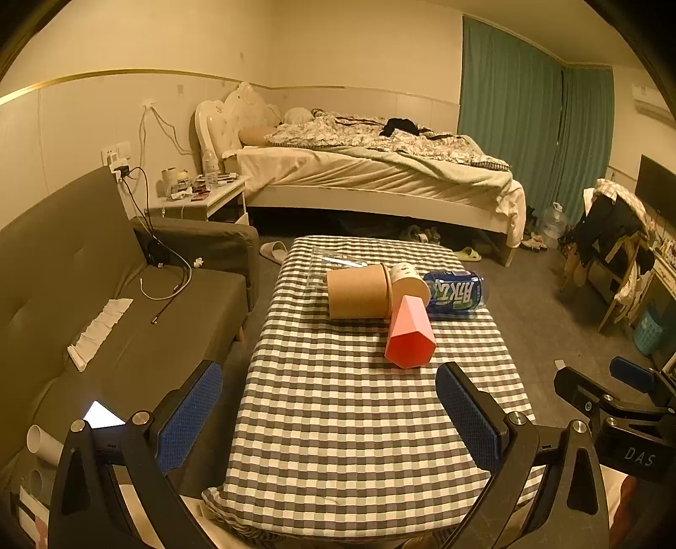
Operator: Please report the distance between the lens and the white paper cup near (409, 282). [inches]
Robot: About 15.1 inches.
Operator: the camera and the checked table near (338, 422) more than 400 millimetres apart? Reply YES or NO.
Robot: NO.
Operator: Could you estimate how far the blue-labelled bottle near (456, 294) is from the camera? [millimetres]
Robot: About 385 millimetres.
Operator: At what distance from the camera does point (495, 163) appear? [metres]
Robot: About 1.218 metres.
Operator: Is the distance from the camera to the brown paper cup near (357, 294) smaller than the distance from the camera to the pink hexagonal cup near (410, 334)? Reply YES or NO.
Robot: NO.
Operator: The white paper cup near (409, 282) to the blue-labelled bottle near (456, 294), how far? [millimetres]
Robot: About 87 millimetres.
